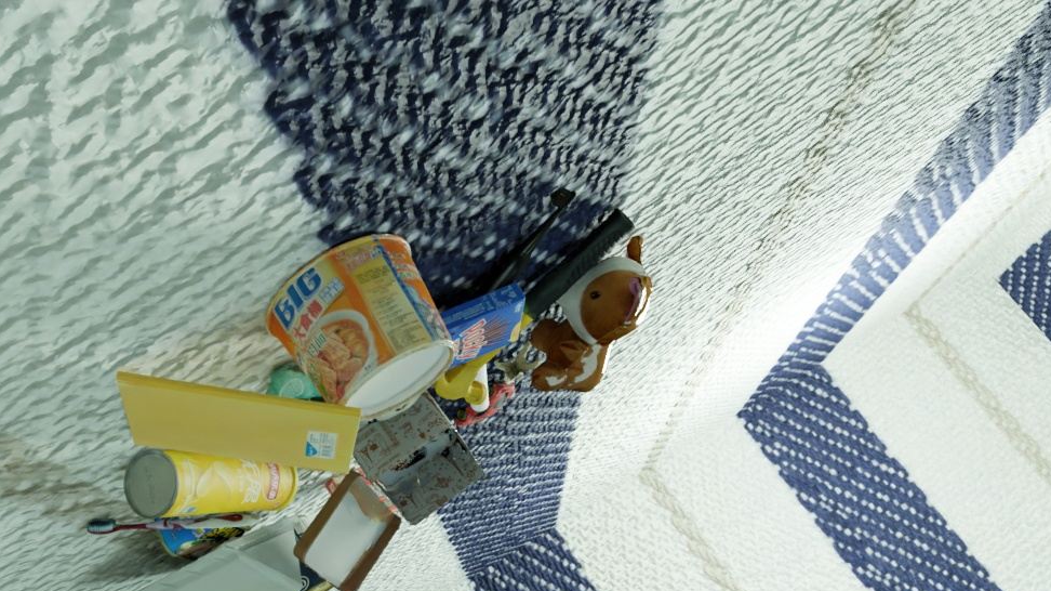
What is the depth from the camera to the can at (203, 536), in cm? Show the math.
Opposite edges: (164, 548), (259, 519)
Physical span parallel to the image plane ≈ 11.9 cm
Span in pixels = √((259 - 164)² + (548 - 519)²) = 99 px
Focal length ≈ 990 px
Depth = focal length · physical span / span in pixels = 990 · 11.9 / 99 = 119.0 cm
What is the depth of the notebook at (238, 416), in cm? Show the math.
Opposite edges: (123, 405), (356, 442)
Physical span parallel to the image plane ≈ 21.1 cm
Span in pixels = √((356 - 123)² + (442 - 405)²) = 236 px
Depth = focal length · physical span / span in pixels = 990 · 21.1 / 236 = 88.5 cm
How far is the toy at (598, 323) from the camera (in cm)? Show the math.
Opposite edges: (642, 236), (539, 390)
Physical span parallel to the image plane ≈ 22.7 cm
Span in pixels = √((642 - 539)² + (390 - 236)²) = 185 px
Depth = focal length · physical span / span in pixels = 990 · 22.7 / 185 = 121.5 cm
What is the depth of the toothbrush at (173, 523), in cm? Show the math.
Opposite edges: (86, 526), (259, 519)
Physical span parallel to the image plane ≈ 19.1 cm
Span in pixels = √((259 - 86)² + (526 - 519)²) = 173 px
Depth = focal length · physical span / span in pixels = 990 · 19.1 / 173 = 109.3 cm
